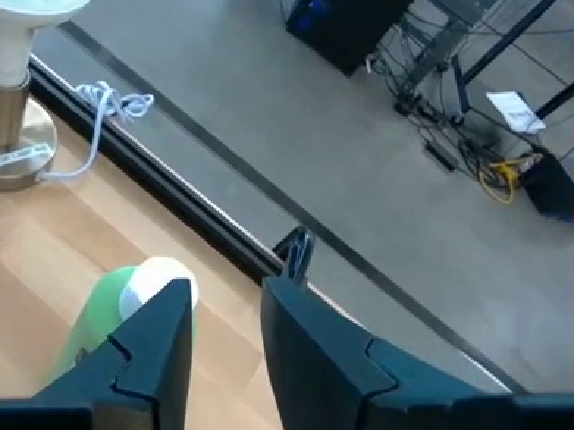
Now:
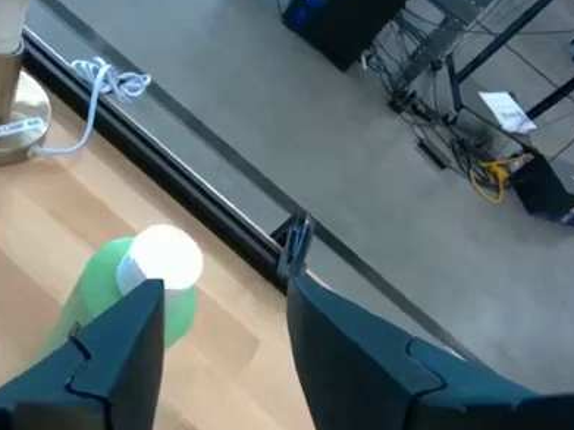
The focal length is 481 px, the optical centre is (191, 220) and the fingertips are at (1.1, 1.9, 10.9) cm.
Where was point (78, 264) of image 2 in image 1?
[86, 287]
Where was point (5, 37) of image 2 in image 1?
[11, 71]
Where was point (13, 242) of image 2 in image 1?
[24, 266]
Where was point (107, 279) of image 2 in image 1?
[112, 308]
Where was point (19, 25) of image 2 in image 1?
[26, 58]
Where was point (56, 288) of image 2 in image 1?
[66, 310]
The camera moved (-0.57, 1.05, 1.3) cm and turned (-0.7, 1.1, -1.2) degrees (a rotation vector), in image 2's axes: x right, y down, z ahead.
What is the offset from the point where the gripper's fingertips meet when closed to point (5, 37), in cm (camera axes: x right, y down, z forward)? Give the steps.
Same point in image 1: (11, 71)
Lens distortion: small
Without the rotation = (11, 71) rotated by (0.7, -1.1, 1.2) degrees = (3, 60)
Disparity in y = 60 − 37 = 23 px
Pixels from centre = 60 − 220 = -160 px
Depth = (focal length × move down − pixels from centre × move ahead) ÷ disparity = (481 × 1.05 − (-160) × 1.3) ÷ 23 = (505.05 − (-208)) ÷ 23 = 713.05 ÷ 23 = 31.0 cm
Right of the camera ≈ -12.1 cm
Down from the camera ≈ -11.9 cm
From the fingertips = (right, down, depth) − fingertips = (-12.1, -11.9, 31.0) − (1.1, 1.9, 10.9) = (-13.2, -13.8, 20.1) cm
Would the fingertips close on that exact spot? no
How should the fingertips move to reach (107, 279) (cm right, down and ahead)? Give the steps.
Same point in image 1: (112, 308)
Lens distortion: small
Without the rotation = (112, 308) rotated by (0.7, -1.1, 1.2) degrees = (101, 300)
Disparity in y = 300 − 279 = 21 px
Pixels from centre = 300 − 220 = 80 px
Depth = (focal length × move down − pixels from centre × move ahead) ÷ disparity = (481 × 1.05 − 80 × 1.3) ÷ 21 = (505.05 − 104) ÷ 21 = 401.05 ÷ 21 = 19.1 cm
Right of the camera = (x − centre x) × depth ÷ focal length = (107 − 191) × 19.1 ÷ 481 = -3.3 cm
Down from the camera = (y − centre y) × depth ÷ focal length = (279 − 220) × 19.1 ÷ 481 = 2.3 cm
From the fingertips = (right, down, depth) − fingertips = (-3.3, 2.3, 19.1) − (1.1, 1.9, 10.9) = (-4.4, 0.4, 8.2) cm
Would the fingertips close on that exact spot? no
